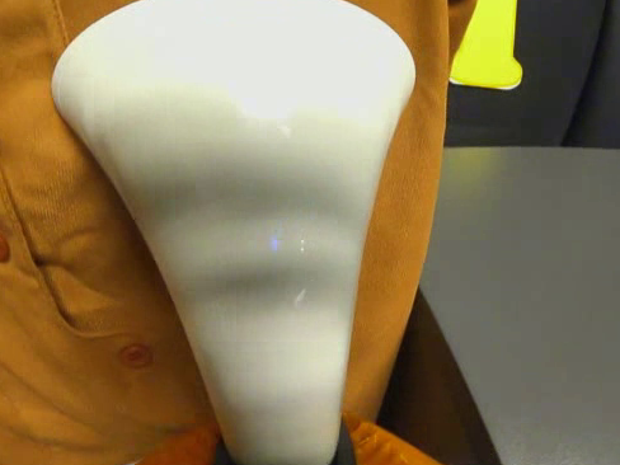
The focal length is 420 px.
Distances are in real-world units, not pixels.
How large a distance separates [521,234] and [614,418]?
12.9 centimetres

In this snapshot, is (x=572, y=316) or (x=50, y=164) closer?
(x=50, y=164)

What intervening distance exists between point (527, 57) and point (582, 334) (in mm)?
725

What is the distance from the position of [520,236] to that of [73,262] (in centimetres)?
21.8

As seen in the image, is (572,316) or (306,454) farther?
(572,316)

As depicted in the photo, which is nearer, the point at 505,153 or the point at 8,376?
the point at 8,376

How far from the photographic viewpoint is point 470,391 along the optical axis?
136mm

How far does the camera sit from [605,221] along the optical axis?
0.23 meters

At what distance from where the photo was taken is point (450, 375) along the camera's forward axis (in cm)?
15.2

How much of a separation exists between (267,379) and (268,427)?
0.02 m

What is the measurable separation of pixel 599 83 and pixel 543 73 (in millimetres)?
187

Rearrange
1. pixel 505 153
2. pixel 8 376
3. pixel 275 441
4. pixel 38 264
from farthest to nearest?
1. pixel 505 153
2. pixel 8 376
3. pixel 38 264
4. pixel 275 441

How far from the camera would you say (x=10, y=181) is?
110mm

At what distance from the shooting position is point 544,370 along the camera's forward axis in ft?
0.46

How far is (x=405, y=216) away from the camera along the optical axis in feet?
0.49

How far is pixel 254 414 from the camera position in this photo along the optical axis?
4.04 inches

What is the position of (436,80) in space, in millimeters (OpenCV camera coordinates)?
(45, -61, 132)

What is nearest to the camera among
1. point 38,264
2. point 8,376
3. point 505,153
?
point 38,264

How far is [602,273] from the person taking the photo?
0.19 m

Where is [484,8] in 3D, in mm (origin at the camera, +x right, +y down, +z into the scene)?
(302, -437, 564)

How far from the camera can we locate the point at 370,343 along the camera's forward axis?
172 millimetres

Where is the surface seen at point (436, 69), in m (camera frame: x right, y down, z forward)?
(0.044, -0.065, 0.129)

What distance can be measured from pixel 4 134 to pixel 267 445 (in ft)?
0.44
